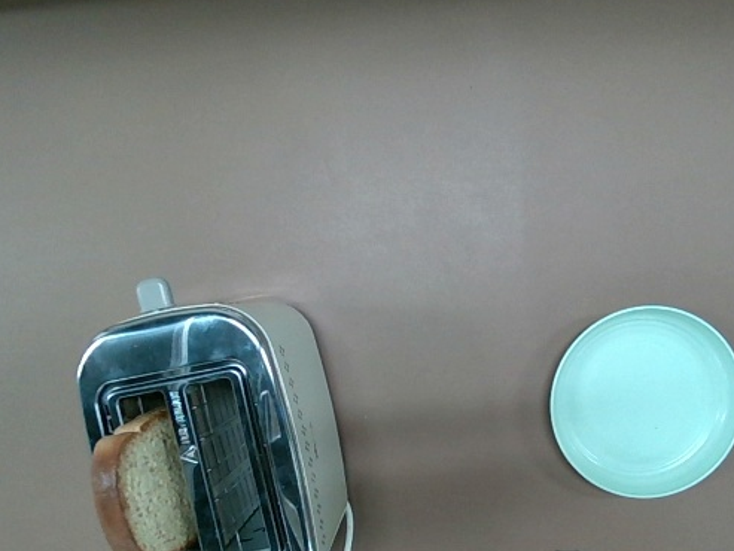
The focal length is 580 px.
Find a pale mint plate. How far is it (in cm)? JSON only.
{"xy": [646, 399], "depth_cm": 60.1}
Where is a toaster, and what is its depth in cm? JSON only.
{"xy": [235, 373], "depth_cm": 42.4}
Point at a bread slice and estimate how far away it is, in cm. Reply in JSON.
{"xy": [140, 492], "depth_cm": 40.7}
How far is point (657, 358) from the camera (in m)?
0.596
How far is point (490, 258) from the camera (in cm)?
59.5
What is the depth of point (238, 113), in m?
0.583
